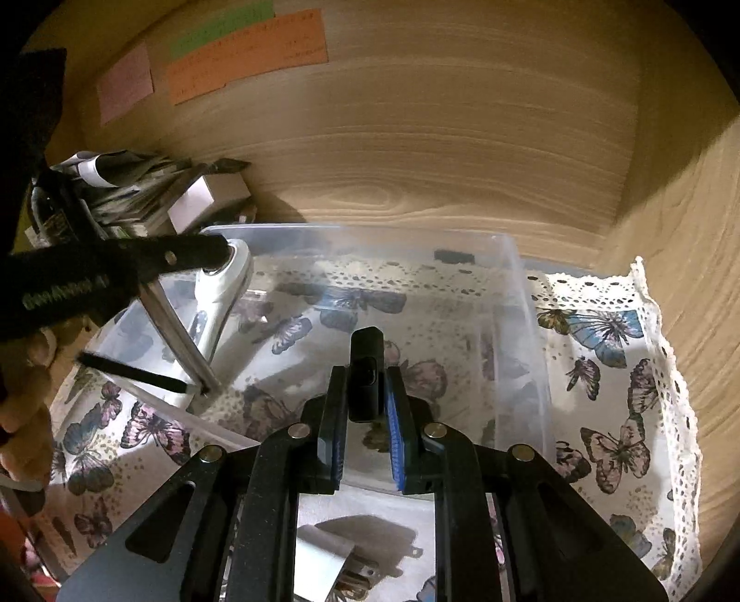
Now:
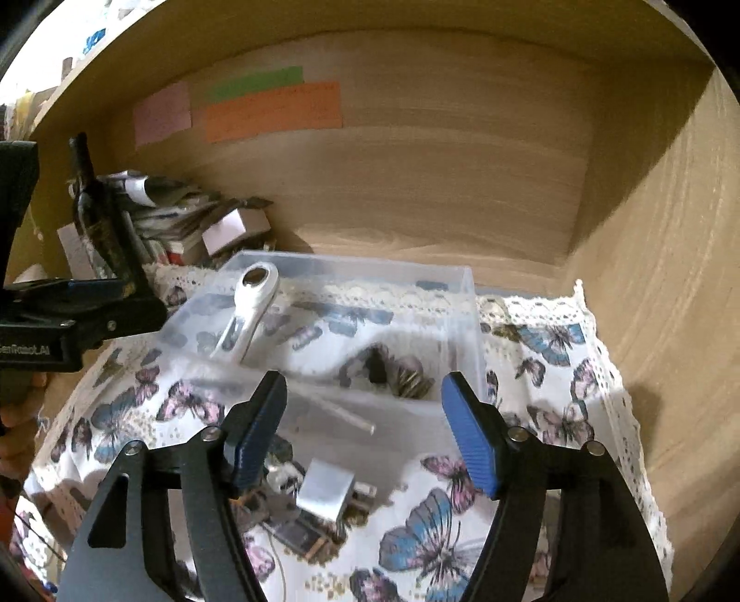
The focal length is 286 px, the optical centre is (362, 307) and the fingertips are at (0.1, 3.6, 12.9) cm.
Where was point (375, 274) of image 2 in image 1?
[380, 245]
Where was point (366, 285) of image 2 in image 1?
[369, 260]
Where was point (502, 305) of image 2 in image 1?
[546, 285]
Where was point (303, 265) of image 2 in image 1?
[288, 237]
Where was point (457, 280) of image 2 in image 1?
[487, 250]
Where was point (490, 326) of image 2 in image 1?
[533, 313]
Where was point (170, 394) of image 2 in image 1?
[132, 414]
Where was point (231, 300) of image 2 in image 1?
[193, 292]
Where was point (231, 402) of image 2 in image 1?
[194, 431]
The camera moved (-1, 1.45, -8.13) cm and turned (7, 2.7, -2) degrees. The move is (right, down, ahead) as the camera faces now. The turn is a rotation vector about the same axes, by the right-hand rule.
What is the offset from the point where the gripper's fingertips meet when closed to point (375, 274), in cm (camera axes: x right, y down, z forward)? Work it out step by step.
Same point in image 1: (380, 245)
Lens distortion: small
Corrected for the turn = (380, 245) rotated by (-7, -2.7, 2) degrees = (368, 281)
Shift in x = 368 − 375 = -7 px, too small to triangulate
Estimated depth ≈ 30.4 cm
Right of the camera = (x − centre x) × depth / focal length = (375 − 362) × 30.4 / 286 = 1.4 cm
Down from the camera = (y − centre y) × depth / focal length = (274 − 307) × 30.4 / 286 = -3.5 cm
Offset = (right, down, depth) − fingertips = (1.4, -3.5, 30.4) − (0.1, 3.6, 12.9) = (1.3, -7.1, 17.5) cm
Between the fingers? no
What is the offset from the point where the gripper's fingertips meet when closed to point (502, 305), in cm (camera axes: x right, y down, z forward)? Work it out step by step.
Same point in image 1: (546, 285)
Lens distortion: too large to triangulate
Estimated depth ≈ 31.0 cm
Right of the camera ≈ 16.6 cm
Down from the camera ≈ -0.1 cm
Offset = (right, down, depth) − fingertips = (16.6, -0.1, 31.0) − (0.1, 3.6, 12.9) = (16.5, -3.7, 18.1) cm
Between the fingers? no
